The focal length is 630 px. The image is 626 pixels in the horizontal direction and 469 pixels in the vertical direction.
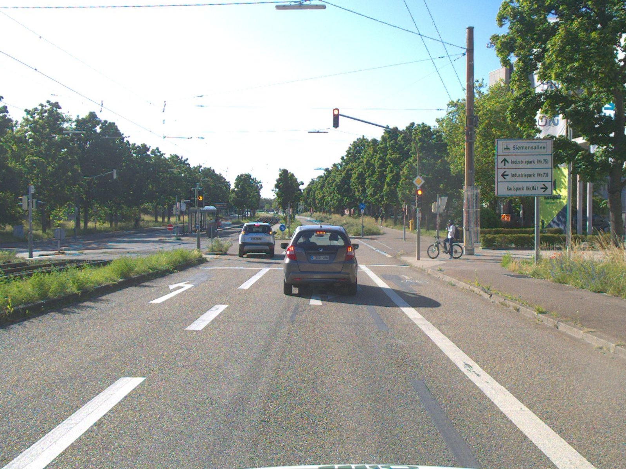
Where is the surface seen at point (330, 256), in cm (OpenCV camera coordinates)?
(39, 47, 1381)

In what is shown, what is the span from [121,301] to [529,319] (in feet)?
25.7

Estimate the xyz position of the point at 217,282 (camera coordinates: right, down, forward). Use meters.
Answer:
(-2.55, 1.22, 16.98)

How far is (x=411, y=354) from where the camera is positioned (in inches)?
306

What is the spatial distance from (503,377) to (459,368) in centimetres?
59

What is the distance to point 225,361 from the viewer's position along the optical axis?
7168mm

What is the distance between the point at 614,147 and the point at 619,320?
13.4m

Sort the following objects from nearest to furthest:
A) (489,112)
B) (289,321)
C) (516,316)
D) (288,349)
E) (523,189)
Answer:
(288,349) → (289,321) → (516,316) → (523,189) → (489,112)

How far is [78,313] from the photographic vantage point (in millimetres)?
10985

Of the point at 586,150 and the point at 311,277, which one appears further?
the point at 586,150

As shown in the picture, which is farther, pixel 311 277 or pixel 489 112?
pixel 489 112

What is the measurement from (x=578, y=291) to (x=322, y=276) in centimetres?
607

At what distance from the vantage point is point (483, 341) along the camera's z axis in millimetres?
8564

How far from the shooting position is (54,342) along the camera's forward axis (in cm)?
819

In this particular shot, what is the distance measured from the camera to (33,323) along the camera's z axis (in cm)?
969

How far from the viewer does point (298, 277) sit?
1372cm

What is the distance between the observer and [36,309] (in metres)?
10.8

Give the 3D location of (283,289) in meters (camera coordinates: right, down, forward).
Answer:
(-0.70, 1.26, 15.21)

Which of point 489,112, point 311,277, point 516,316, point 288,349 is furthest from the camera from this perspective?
point 489,112

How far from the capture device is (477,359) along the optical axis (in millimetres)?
7390

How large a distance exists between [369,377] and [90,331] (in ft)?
15.1

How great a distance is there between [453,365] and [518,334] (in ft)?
8.23
